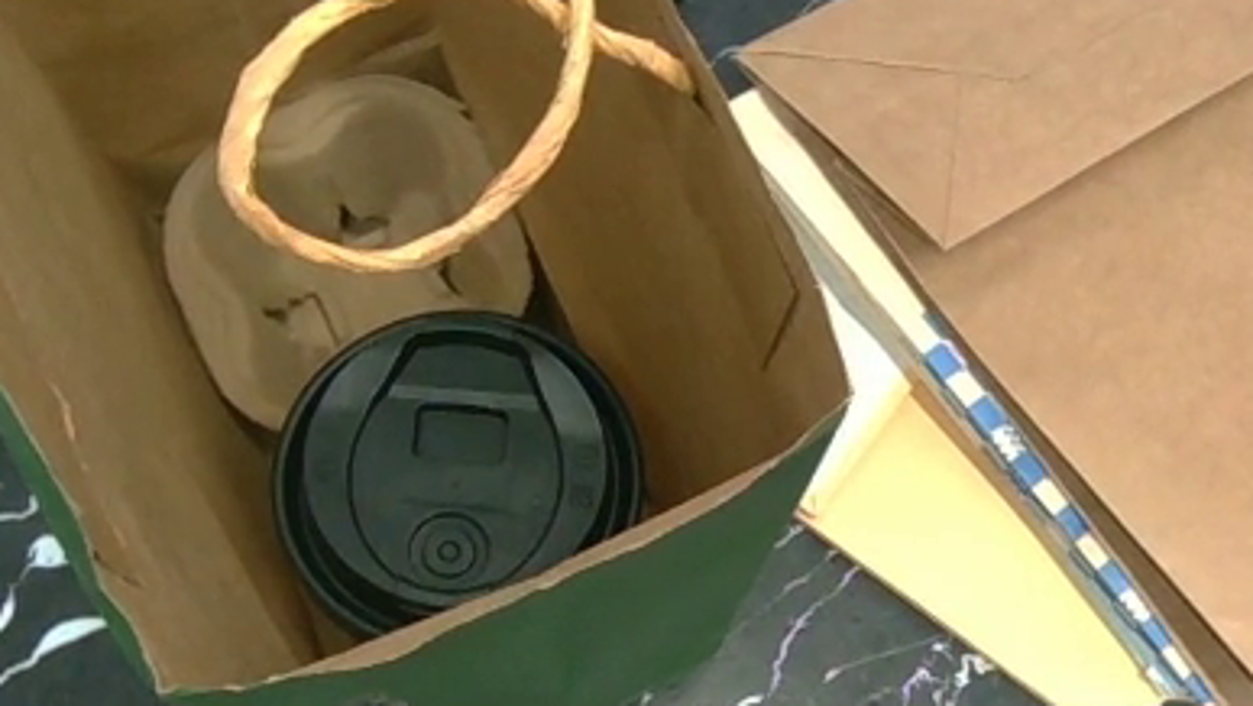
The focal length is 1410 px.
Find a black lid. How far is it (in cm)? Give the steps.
Pixel: (458, 467)
Edges: (280, 522), (609, 393)
Span in the image = √((609 - 280)² + (522 - 393)²) = 353 px
Actual span ≈ 8.7 cm
Depth = focal length × actual span / span in the image = 1410 × 8.7 / 353 = 34.8 cm
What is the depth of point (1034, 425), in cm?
47.3
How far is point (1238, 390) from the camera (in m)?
0.486
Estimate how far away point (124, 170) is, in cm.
42.0
